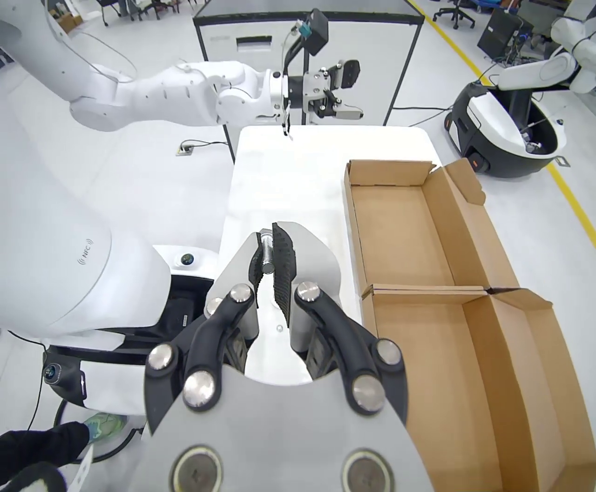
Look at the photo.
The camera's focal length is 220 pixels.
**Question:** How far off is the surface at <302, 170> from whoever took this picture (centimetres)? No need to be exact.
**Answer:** 62 centimetres.

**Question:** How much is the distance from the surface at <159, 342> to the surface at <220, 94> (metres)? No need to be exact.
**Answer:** I'd say 0.80 metres.

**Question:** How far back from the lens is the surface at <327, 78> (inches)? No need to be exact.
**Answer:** About 17 inches from the camera.

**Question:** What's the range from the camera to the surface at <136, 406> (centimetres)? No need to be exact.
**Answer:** 63 centimetres or so.

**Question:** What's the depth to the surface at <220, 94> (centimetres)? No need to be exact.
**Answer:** Around 42 centimetres.

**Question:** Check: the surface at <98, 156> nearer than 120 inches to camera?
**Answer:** Yes

